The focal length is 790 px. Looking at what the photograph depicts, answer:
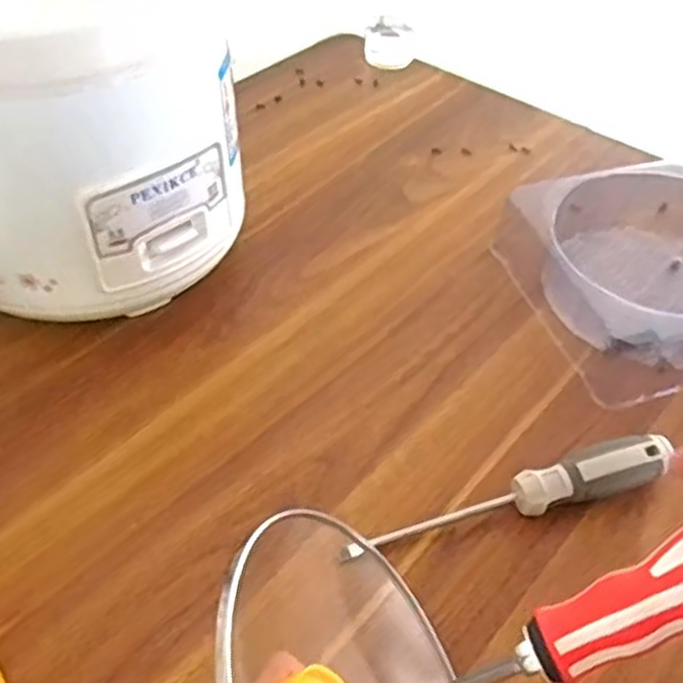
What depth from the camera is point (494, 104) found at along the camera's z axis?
28.92 inches

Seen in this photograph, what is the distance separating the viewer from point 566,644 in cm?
25.0

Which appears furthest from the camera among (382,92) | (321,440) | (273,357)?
(382,92)

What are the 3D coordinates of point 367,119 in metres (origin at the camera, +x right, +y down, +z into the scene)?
(0.024, -0.197, 0.700)

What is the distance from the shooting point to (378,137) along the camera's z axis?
2.242 feet

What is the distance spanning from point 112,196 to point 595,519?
0.311 meters

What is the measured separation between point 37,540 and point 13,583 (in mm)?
24

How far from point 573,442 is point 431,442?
8.3 centimetres

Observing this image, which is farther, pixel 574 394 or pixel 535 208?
pixel 535 208

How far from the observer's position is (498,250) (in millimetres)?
565

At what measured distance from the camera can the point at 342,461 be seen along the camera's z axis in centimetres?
43.7

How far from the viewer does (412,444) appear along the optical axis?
17.55 inches

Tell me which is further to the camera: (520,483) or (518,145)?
(518,145)

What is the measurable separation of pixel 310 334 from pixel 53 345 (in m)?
0.160

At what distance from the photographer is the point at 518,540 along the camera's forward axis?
15.84 inches

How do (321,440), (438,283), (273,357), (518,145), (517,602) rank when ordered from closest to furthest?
(517,602)
(321,440)
(273,357)
(438,283)
(518,145)

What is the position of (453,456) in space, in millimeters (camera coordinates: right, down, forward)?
(63, 65, 440)

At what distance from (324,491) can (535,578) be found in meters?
0.119

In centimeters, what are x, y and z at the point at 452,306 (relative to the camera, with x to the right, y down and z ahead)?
(7.5, -2.4, 53.0)

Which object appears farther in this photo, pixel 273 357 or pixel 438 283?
pixel 438 283

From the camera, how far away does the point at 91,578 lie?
391 mm

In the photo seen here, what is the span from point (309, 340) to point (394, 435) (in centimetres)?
9.2

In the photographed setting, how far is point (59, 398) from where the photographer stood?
18.41 inches
